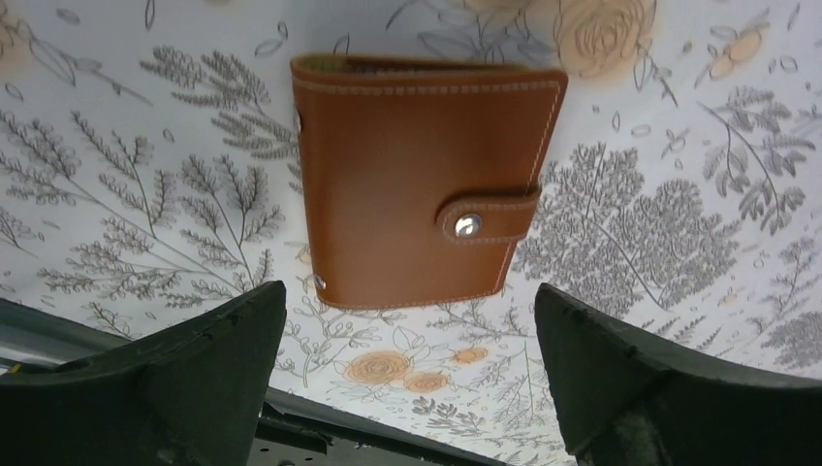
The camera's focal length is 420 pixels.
Prompt: In this image, is the wallet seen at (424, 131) less than 0.025 meters from the tips of the fingers? True or false?
Response: False.

